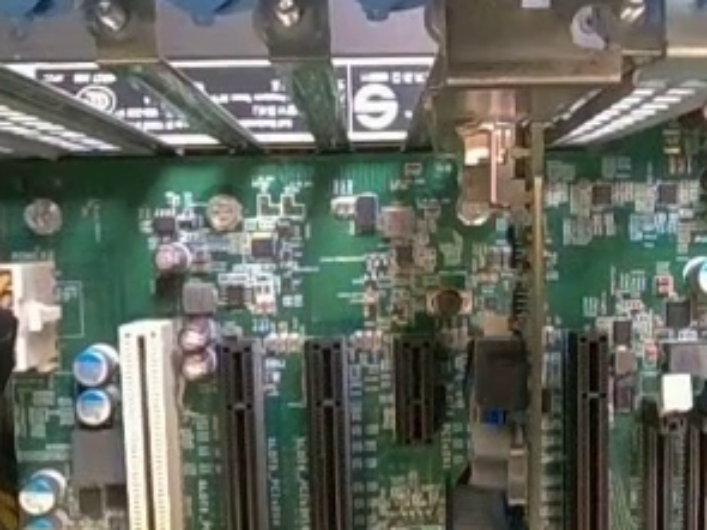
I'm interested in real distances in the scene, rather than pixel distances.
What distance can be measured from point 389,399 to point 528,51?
0.13 m

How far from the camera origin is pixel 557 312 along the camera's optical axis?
0.733 ft

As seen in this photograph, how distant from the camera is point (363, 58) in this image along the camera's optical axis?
0.393ft

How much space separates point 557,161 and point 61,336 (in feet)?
0.41

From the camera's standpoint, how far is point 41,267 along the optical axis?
218 mm

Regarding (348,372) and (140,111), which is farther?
(348,372)

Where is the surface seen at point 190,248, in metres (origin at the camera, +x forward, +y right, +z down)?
(0.225, -0.038, -0.004)

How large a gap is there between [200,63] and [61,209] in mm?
118

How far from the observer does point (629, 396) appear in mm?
223

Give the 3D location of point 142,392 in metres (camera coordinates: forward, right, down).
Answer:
(0.212, -0.047, 0.029)

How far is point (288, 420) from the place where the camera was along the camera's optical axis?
22.5 cm

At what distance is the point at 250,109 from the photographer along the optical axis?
0.16m

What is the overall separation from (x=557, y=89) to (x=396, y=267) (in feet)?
0.35

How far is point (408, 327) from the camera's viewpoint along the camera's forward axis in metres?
0.22

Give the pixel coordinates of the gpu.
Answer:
(497, 452)

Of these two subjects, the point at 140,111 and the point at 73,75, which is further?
the point at 140,111

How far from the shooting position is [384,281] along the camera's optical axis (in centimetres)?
22.4

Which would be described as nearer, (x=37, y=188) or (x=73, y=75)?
(x=73, y=75)

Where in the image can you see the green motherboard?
[324, 260]
